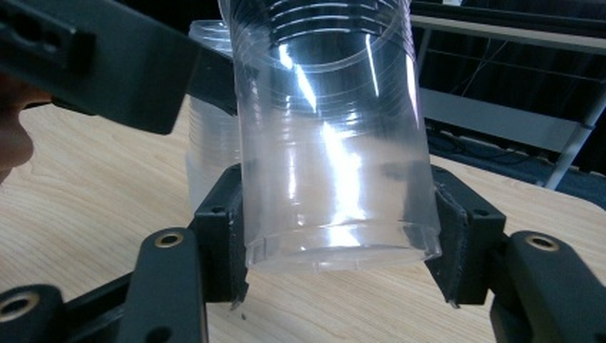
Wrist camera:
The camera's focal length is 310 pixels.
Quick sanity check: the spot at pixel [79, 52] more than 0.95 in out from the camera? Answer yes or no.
yes
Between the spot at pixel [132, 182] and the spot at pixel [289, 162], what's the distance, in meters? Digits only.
0.343
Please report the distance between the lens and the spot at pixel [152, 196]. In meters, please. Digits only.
0.333
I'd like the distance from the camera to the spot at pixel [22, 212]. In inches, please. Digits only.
11.5
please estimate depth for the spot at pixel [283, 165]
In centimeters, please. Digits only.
6.6
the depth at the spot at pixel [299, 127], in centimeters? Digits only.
6.7
